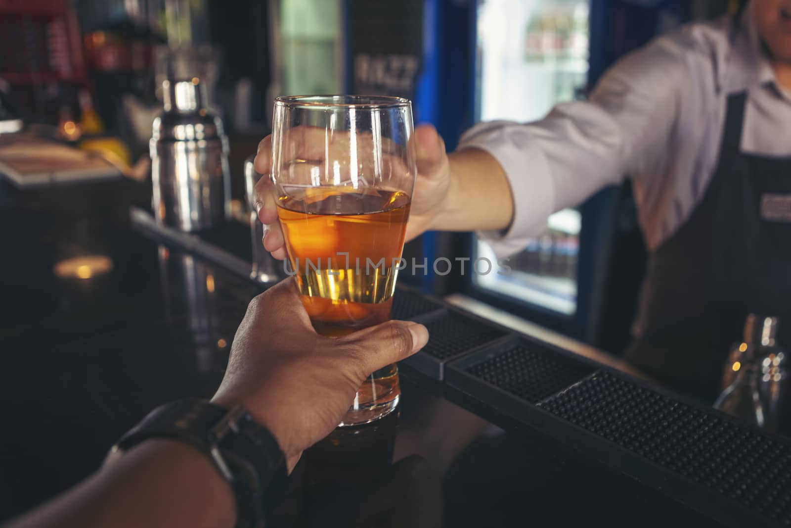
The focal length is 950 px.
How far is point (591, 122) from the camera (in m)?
0.86
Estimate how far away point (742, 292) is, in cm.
95.8
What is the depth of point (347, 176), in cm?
52.3
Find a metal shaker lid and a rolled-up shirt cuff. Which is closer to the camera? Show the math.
Metal shaker lid: pixel (186, 113), depth ~ 87.1 cm
Rolled-up shirt cuff: pixel (520, 181), depth ~ 78.2 cm
Compare the depths: 78.2 < 87.1
Closer to the camera: rolled-up shirt cuff
